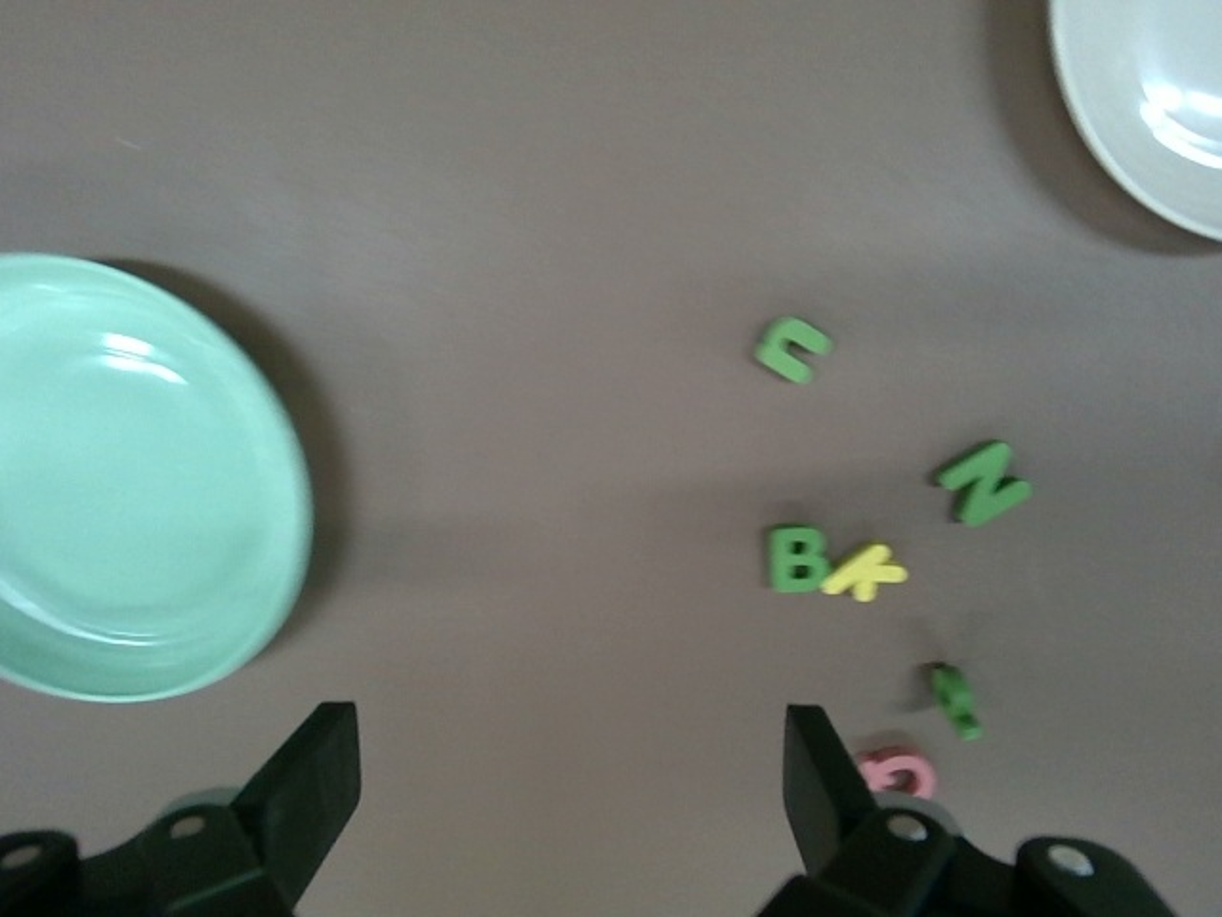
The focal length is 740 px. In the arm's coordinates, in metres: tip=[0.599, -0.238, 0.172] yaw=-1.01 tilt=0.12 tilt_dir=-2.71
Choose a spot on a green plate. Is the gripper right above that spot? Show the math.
Green plate: at (155, 486)
Going straight down, the gripper lands at: (600, 519)
Offset right in the image ≈ -0.203 m
Offset up in the image ≈ 0.021 m
Image right, in the arm's axes = (cos(yaw), sin(yaw)) = (cos(-1.01), sin(-1.01)) = (0.532, -0.847)
Image up, in the arm's axes = (-sin(yaw), cos(yaw)) = (0.847, 0.532)
Move = offset right * image right + offset up * image up = -0.203 * (0.532, -0.847) + 0.021 * (0.847, 0.532) = (-0.090, 0.183) m
Goal = tip + move = (0.599, -0.238) + (-0.090, 0.183) = (0.509, -0.055) m
Distance to move = sqrt((-0.090)^2 + 0.183^2) = 0.204 m
Lined up (within 0.02 m)? 0.204 >= 0.02, so no
